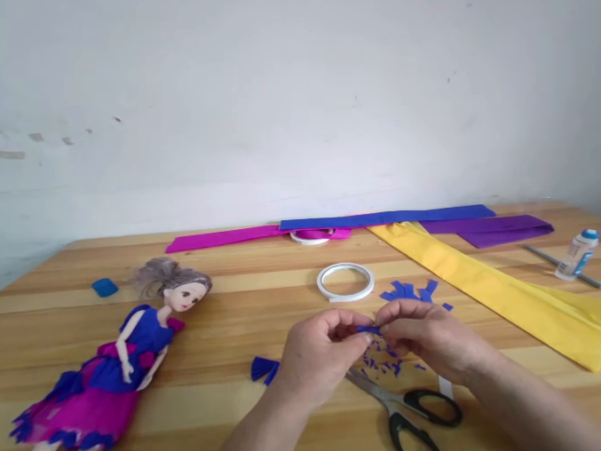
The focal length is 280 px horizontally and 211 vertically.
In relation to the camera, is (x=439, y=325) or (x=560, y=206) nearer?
(x=439, y=325)

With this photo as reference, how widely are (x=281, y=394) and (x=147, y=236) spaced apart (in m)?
0.591

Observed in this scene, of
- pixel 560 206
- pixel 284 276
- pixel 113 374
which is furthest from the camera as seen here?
pixel 560 206

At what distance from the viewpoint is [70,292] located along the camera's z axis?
54.1 cm

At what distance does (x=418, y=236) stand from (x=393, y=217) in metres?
0.101

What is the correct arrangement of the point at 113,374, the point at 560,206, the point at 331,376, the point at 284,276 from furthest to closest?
the point at 560,206 > the point at 284,276 > the point at 113,374 > the point at 331,376

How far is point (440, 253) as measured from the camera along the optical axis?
0.504m

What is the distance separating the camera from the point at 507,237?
52.2cm

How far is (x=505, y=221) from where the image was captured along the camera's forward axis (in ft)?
1.846

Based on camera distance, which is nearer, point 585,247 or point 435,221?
point 585,247

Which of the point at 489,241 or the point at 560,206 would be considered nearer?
the point at 489,241

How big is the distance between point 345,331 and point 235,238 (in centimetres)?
38.3

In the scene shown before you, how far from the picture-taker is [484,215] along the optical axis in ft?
1.977

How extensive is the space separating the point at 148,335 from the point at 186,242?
305 mm

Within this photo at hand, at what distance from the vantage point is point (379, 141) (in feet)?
1.872

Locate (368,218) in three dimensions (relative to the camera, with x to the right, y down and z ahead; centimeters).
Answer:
(16.1, -2.2, 64.6)

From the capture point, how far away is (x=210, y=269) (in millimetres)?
570

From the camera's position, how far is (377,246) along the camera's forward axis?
55.5 cm

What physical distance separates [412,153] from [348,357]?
0.527 meters

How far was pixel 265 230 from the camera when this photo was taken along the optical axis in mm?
645

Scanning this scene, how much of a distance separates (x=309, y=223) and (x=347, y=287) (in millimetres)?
229

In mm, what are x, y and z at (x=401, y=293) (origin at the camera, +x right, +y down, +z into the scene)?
(160, 141, 443)

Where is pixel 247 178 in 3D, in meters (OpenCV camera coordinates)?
(-0.116, -0.140, 0.632)
